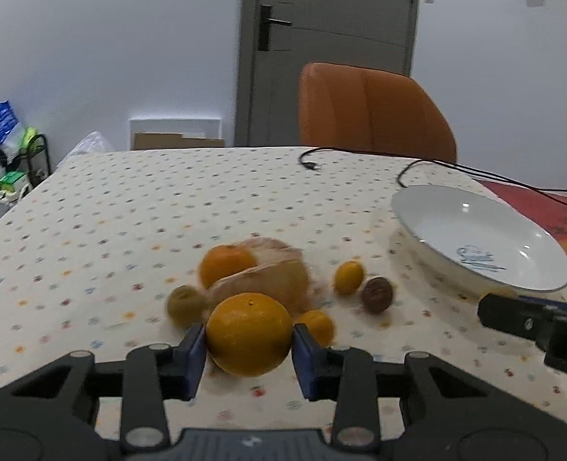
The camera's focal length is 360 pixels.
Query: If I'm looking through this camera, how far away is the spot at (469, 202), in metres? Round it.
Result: ~0.41 m
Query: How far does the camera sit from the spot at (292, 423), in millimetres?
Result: ~170 mm
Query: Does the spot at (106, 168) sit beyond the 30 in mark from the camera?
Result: no
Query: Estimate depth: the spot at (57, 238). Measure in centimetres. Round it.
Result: ~30 cm
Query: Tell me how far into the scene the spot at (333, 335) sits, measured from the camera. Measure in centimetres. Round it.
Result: ~22 cm
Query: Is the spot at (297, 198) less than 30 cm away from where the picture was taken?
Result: no
